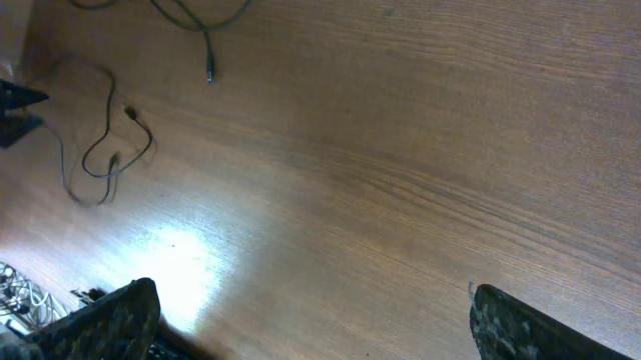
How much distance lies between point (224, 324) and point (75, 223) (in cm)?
35.5

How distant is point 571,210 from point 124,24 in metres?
0.698

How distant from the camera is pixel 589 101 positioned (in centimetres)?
31.8

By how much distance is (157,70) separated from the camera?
20.65 inches

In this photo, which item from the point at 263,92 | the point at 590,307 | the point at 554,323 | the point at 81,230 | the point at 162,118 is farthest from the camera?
the point at 81,230

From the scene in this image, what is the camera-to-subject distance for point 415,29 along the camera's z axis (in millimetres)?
380

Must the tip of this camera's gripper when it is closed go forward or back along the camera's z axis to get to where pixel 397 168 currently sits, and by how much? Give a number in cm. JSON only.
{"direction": "forward", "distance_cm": 28.8}

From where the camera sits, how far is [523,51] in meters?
0.340

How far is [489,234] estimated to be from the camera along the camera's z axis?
0.346m

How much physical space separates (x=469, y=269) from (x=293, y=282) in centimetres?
21.4

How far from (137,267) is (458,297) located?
48.1cm

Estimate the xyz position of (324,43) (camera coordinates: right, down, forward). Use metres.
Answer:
(0.008, -0.177, 0.422)

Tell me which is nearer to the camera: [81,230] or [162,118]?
[162,118]

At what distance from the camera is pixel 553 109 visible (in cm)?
32.8

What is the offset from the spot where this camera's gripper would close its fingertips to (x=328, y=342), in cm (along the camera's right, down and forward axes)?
(1.3, 17.1, 31.4)

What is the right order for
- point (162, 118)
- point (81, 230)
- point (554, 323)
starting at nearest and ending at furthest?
point (554, 323) → point (162, 118) → point (81, 230)

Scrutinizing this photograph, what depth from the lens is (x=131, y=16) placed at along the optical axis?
21.65 inches

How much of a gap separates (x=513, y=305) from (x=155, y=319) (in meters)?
0.096

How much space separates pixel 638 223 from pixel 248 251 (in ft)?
1.405

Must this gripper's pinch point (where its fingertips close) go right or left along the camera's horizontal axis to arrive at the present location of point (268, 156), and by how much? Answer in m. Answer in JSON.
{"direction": "left", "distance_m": 0.066}

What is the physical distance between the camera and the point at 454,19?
1.198 ft

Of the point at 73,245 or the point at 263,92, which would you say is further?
the point at 73,245

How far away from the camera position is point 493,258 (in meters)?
0.345

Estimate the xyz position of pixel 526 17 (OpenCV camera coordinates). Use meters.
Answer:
(0.220, -0.171, 0.339)

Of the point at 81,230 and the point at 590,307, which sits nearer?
the point at 590,307

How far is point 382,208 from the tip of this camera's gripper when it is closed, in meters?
0.304

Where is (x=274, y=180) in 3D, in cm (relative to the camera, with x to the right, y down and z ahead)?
(-5.8, 0.1, 44.2)
